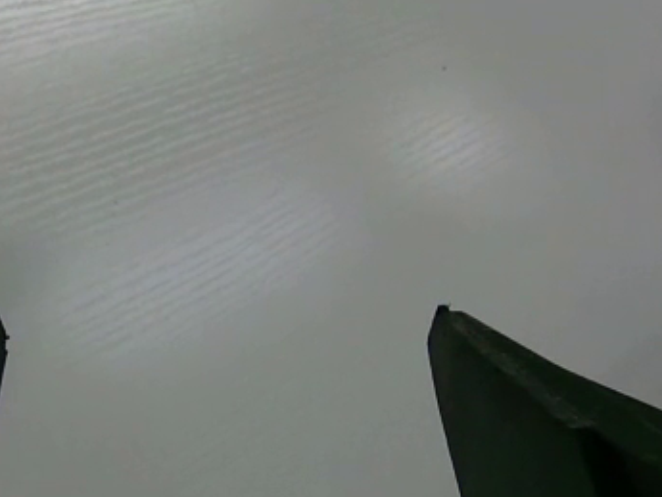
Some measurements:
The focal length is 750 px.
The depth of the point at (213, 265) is 0.29 m.
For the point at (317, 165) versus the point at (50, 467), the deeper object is the point at (317, 165).
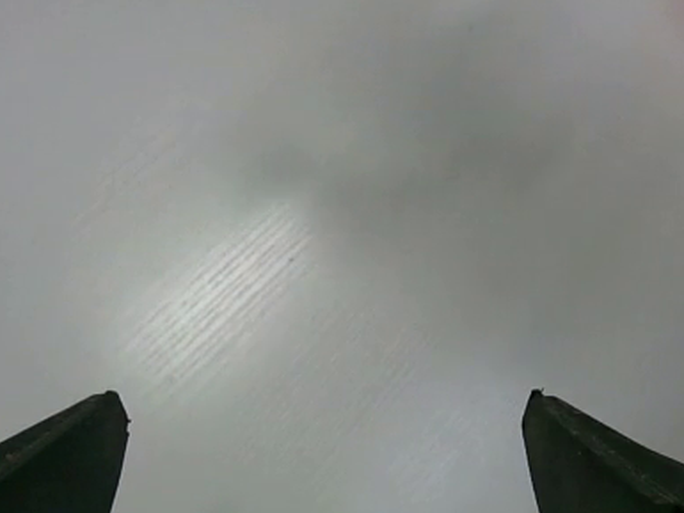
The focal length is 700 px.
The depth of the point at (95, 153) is 0.38 m.
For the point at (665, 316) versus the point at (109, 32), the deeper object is the point at (665, 316).
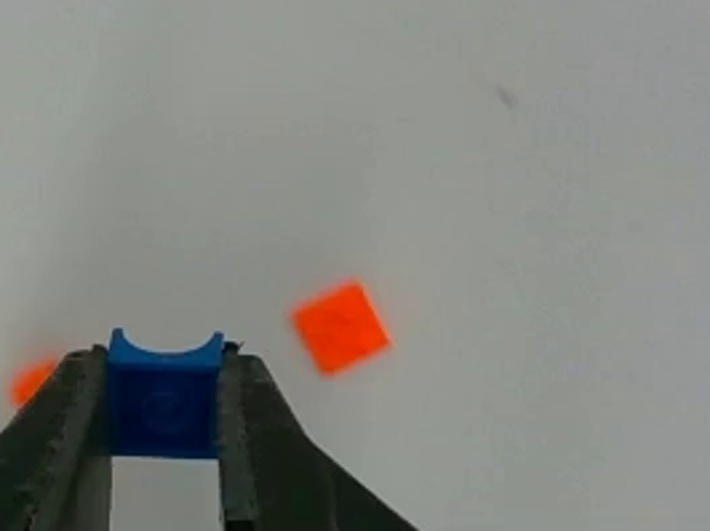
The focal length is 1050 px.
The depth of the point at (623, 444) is 0.24 m.
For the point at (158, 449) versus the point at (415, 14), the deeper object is the point at (415, 14).
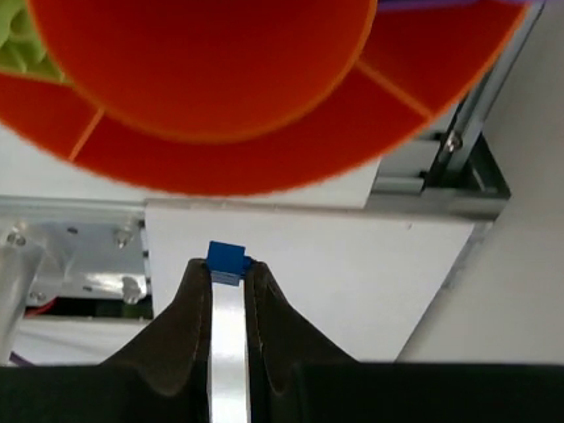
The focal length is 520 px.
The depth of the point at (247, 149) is 0.16 m.
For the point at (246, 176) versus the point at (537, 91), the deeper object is the point at (537, 91).
